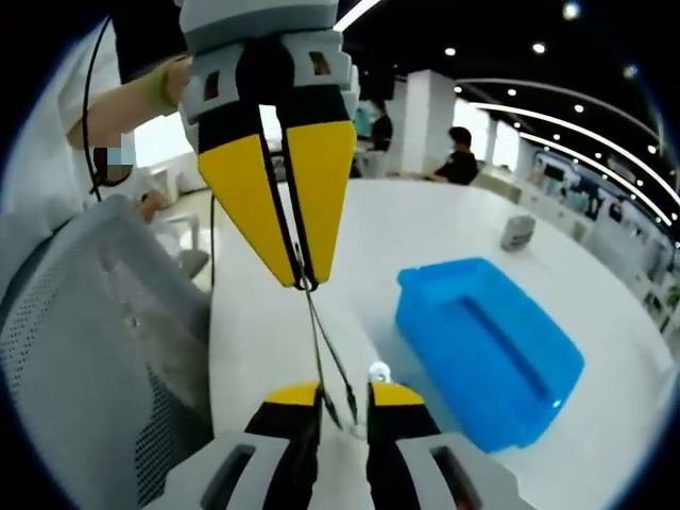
Less than 84 inches from the camera: is that where the spot at pixel (180, 140) is? Answer: No.
In this picture, how far from the camera is the spot at pixel (321, 271) (inches)? Answer: 2.4
Compute the depth of the spot at pixel (302, 381) in camera coordinates. Report lengths in inches. Answer: 6.0
Where along the depth axis is the spot at pixel (208, 310), counting from the camera (inches)? Answer: 8.3
Tell me the distance from the viewpoint to the spot at pixel (358, 225). Report lengths in inches. Answer: 15.6
How far back from the lens is the spot at pixel (232, 393) (inches)? Answer: 5.4
How much distance separates the camera from the spot at pixel (424, 233) (inches)? Answer: 15.4
Estimate the distance that separates the spot at pixel (358, 225) and the spot at pixel (321, 271). Report lengths in inches. Answer: 13.6
